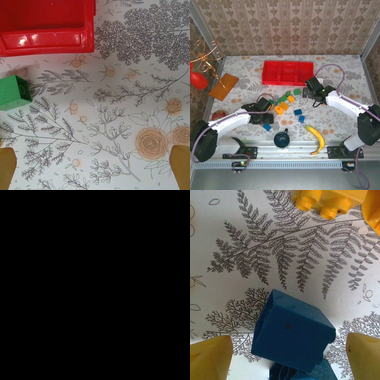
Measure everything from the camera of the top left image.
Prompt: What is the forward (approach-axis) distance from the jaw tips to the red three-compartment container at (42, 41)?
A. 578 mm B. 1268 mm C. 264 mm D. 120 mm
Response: D.

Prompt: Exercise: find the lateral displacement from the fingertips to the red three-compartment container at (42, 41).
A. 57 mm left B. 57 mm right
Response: A.

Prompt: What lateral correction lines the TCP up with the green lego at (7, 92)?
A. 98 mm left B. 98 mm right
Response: A.

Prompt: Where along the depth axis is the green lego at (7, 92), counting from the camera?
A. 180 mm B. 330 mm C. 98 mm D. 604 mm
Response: A.

